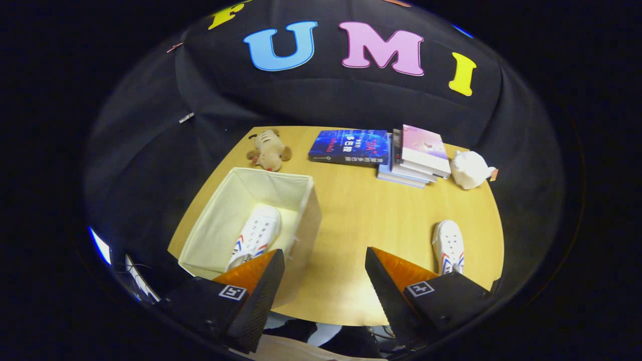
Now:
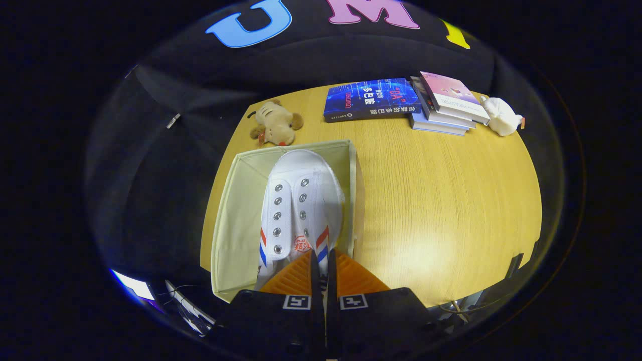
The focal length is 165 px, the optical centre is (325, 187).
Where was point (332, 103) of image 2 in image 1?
[318, 145]
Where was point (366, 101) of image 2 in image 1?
[344, 148]
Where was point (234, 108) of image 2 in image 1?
[242, 124]
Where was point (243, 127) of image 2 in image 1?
[243, 145]
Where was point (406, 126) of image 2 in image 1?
[372, 174]
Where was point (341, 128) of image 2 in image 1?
[319, 167]
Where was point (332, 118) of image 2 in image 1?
[314, 158]
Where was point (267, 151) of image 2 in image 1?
[256, 171]
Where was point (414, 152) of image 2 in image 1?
[371, 196]
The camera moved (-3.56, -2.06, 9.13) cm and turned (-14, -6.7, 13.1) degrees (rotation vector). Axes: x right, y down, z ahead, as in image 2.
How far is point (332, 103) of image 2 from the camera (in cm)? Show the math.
In image 1: (318, 145)
Lens distortion: too large to triangulate
Depth ≈ 43.1 cm
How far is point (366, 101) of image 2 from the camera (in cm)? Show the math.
In image 1: (344, 148)
Lens distortion: too large to triangulate
Depth ≈ 38.1 cm
